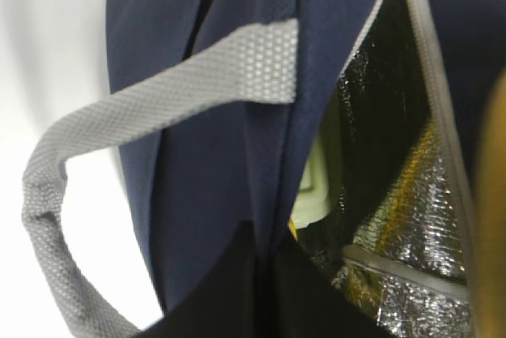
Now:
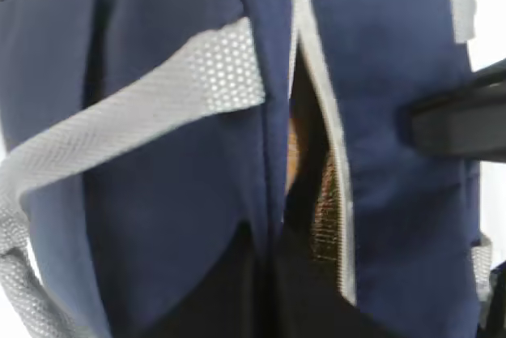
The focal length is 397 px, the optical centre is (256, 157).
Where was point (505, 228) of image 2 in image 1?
out of view
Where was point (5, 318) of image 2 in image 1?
[104, 280]
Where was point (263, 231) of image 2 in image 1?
on the gripper
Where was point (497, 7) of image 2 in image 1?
out of view
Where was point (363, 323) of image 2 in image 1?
on the gripper
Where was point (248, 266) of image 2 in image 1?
on the gripper
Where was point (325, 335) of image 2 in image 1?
on the gripper
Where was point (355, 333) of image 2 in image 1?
on the gripper
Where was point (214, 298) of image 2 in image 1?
on the gripper
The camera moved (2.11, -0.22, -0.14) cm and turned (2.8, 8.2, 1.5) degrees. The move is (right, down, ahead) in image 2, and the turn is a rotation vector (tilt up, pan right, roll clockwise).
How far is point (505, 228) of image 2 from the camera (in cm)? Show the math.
Match in image 1: out of view, so can't triangulate
Depth by eye ~ 47.1 cm
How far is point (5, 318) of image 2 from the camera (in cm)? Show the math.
Match in image 1: (104, 280)
Lens distortion: small
Corrected for the turn = (104, 280) rotated by (-2.8, -8.2, -1.5) degrees = (35, 316)
Parallax in x = 35 - 5 = 30 px
Pixels from centre = 35 - 256 = -221 px
Depth = (focal length * move right - pixels from centre * move ahead) / parallax = (397 * 2.11 - (-221) * (-0.14)) / 30 = (837.67 - 30.94) / 30 = 806.73 / 30 = 26.9 cm
